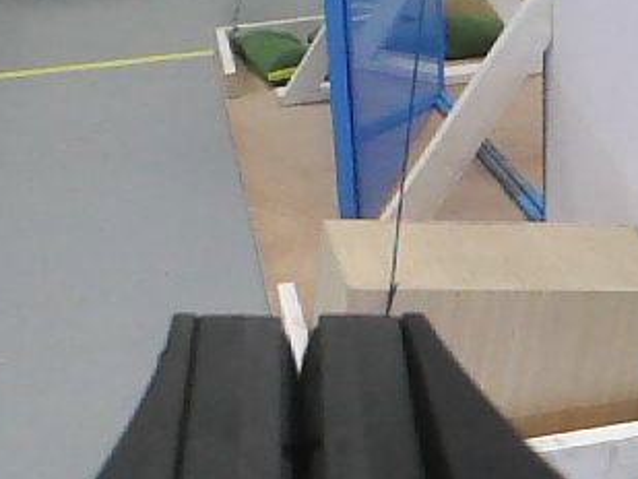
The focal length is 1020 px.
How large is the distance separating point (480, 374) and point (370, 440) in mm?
1373

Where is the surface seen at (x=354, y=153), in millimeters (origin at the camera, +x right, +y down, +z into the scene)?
(69, -168, 2005)

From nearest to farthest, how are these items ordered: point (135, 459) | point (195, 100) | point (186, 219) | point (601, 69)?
point (135, 459), point (601, 69), point (186, 219), point (195, 100)

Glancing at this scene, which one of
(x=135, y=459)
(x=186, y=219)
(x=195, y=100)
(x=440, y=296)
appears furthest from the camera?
(x=195, y=100)

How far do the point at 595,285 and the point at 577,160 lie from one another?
466mm

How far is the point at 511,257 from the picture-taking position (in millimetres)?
1488

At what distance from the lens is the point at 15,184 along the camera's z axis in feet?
8.65

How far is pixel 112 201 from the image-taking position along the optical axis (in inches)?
97.96

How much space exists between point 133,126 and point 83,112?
0.24 m

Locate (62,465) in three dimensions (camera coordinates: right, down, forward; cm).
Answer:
(-39.5, 34.5, 162.4)

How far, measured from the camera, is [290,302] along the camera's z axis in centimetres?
182.1

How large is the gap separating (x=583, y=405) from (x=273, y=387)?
57.48 inches

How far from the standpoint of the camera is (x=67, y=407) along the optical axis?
1.76 m

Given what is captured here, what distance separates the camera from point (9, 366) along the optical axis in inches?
73.97

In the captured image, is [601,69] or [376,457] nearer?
[376,457]

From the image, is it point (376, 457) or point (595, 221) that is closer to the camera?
point (376, 457)

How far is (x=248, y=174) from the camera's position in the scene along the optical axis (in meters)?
2.55

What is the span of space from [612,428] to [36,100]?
232.7 centimetres

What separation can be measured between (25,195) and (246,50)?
1023mm

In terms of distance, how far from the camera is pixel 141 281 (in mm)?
2125

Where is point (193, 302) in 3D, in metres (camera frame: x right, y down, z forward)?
(-0.246, 0.122, 2.016)

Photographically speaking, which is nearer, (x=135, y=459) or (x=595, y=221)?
(x=135, y=459)

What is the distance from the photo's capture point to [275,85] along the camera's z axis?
10.284 feet
